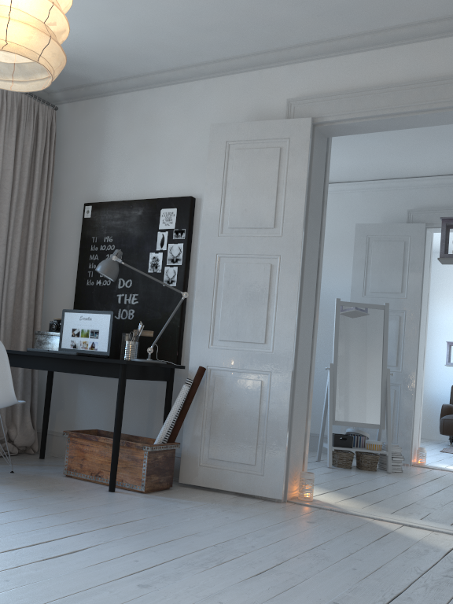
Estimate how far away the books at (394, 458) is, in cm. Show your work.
Endpoints: (379, 458), (403, 457)
Actual size ≈ 21.7 cm
Apparent size = √((403 - 379)² + (458 - 457)²) = 24 px
Focal length ≈ 700 px
Depth = focal length × actual size / apparent size = 700 × 21.7 / 24 = 632.9 cm
